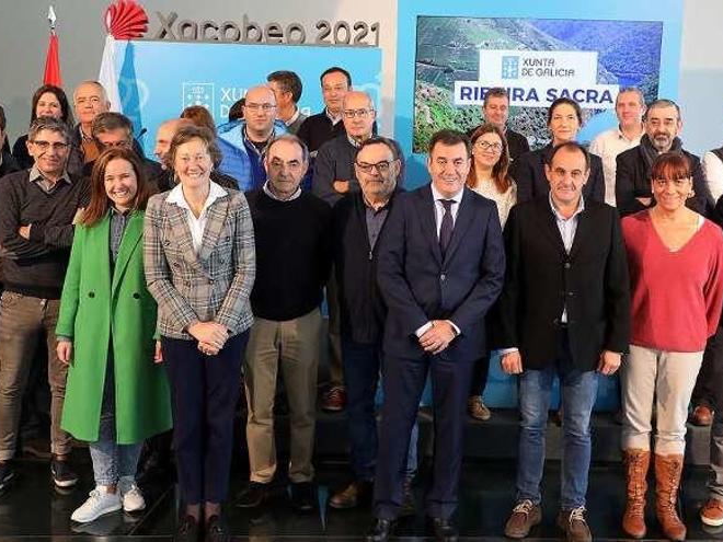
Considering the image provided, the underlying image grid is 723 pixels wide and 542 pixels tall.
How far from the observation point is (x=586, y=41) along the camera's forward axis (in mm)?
5909

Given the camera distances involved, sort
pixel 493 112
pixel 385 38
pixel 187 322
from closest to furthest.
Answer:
pixel 187 322, pixel 493 112, pixel 385 38

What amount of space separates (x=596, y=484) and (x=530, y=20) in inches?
133

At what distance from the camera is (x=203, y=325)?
3.21 metres

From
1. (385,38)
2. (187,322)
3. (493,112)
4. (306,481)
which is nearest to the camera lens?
(187,322)

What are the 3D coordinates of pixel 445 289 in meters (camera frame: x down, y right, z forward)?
(0.07, 0.32, 3.26)

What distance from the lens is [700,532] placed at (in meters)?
3.59

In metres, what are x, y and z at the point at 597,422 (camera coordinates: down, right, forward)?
(0.77, 1.21, 4.37)

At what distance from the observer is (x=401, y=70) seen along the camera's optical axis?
600 centimetres

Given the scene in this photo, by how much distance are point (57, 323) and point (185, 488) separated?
894 millimetres

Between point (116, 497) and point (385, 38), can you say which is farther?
point (385, 38)

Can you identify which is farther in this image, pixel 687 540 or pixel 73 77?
pixel 73 77

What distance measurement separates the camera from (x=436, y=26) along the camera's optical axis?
19.7 feet

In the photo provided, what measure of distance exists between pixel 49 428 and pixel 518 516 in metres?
2.43

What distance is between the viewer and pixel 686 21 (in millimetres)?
7250

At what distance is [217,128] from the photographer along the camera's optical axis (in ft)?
15.1

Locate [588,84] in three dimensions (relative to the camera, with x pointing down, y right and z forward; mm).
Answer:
(-1288, 1572, 5916)

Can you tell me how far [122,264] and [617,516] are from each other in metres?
2.36

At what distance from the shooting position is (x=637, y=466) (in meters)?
3.51

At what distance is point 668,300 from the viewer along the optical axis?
3322mm

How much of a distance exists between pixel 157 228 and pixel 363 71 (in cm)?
256

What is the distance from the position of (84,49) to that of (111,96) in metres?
2.45
